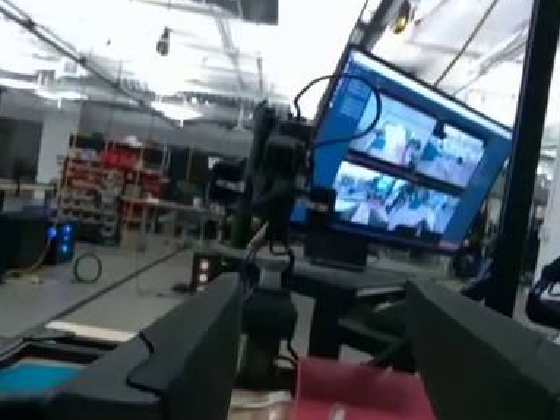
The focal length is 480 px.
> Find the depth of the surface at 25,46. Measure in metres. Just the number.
4.1
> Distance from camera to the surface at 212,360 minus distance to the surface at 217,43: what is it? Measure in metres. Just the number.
-3.9
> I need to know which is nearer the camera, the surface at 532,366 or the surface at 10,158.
surface at 532,366
